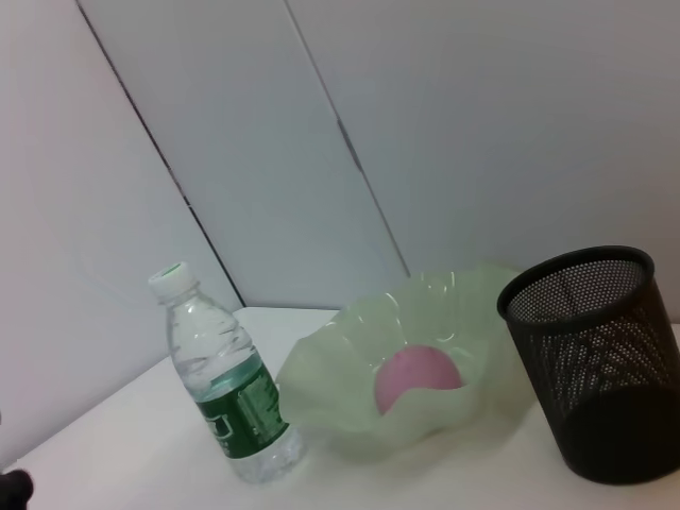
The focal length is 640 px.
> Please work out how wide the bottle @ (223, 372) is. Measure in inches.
2.2 in
